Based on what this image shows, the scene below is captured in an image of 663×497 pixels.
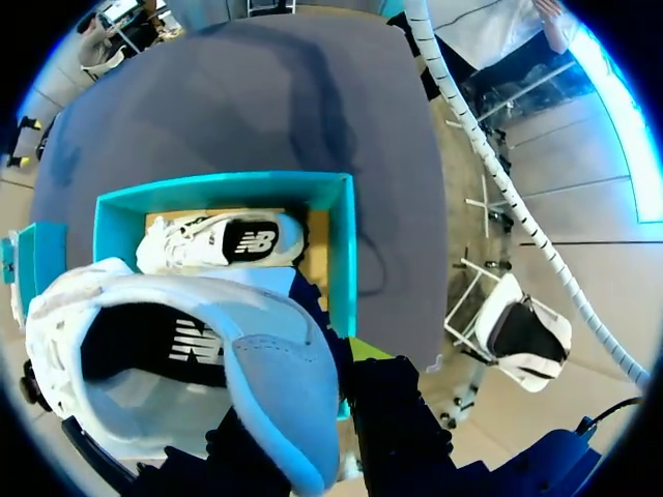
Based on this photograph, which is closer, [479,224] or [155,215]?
[155,215]

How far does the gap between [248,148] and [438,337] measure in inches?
20.57

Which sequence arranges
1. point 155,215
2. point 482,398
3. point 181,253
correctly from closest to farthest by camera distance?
point 181,253
point 155,215
point 482,398

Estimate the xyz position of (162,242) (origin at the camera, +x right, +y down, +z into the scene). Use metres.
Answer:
(-0.238, -0.015, 0.245)

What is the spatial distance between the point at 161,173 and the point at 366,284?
452mm

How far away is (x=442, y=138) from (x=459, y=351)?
1.526m

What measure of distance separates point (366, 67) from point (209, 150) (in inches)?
15.59

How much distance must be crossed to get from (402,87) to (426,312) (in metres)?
0.503

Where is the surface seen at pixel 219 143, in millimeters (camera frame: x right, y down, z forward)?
(-206, -205, 333)

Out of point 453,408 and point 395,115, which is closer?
point 395,115

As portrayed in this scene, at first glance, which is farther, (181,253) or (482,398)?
(482,398)

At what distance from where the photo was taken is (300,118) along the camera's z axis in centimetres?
35.3

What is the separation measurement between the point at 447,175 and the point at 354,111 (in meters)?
1.156

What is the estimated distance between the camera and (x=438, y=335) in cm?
39.3

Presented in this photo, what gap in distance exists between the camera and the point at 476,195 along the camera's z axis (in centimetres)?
127.6

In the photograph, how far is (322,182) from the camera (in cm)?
23.0

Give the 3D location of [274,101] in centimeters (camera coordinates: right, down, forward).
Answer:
(-11.0, -29.8, 34.6)

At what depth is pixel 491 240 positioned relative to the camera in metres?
1.297

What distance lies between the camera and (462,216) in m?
1.255

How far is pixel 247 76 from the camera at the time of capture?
0.336 m

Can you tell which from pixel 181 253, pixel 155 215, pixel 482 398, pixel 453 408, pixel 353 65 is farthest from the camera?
pixel 453 408

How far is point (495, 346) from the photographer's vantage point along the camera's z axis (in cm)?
74.3

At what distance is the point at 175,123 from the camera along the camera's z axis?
317mm
